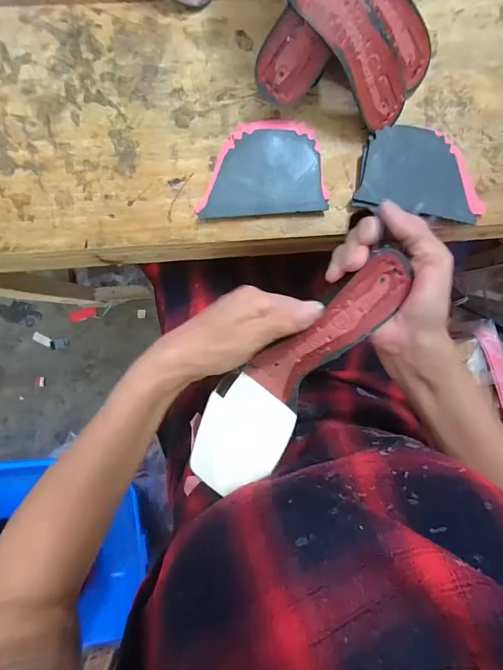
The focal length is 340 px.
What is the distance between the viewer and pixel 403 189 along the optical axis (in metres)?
0.34

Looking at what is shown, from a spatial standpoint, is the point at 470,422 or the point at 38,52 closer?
the point at 470,422

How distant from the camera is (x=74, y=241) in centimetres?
35.1

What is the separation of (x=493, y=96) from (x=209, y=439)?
46.4 cm

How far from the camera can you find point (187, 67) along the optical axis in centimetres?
34.9

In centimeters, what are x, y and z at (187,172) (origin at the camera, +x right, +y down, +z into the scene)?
(-6.5, -16.8, 35.3)

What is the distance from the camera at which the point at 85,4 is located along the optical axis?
13.64 inches

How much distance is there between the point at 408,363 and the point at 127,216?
30.5 centimetres

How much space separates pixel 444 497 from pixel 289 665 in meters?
0.12

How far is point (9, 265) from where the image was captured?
0.36 metres

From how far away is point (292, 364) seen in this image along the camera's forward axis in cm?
29.2

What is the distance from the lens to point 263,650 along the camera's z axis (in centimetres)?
14.6

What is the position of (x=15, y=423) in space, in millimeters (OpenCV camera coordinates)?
(-705, 267, 1034)

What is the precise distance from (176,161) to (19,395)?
0.96 metres

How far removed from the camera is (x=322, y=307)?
252mm

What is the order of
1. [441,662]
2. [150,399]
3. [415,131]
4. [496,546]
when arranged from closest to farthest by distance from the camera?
1. [441,662]
2. [496,546]
3. [150,399]
4. [415,131]

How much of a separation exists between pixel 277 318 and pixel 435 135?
278mm

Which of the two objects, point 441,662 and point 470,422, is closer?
point 441,662

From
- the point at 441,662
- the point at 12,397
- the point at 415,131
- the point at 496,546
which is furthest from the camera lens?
the point at 12,397

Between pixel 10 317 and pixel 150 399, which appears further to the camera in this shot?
pixel 10 317

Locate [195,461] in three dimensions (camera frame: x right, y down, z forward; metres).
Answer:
(-0.044, 0.103, 0.274)

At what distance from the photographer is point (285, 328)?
0.25m

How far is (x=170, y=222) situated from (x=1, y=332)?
37.28 inches
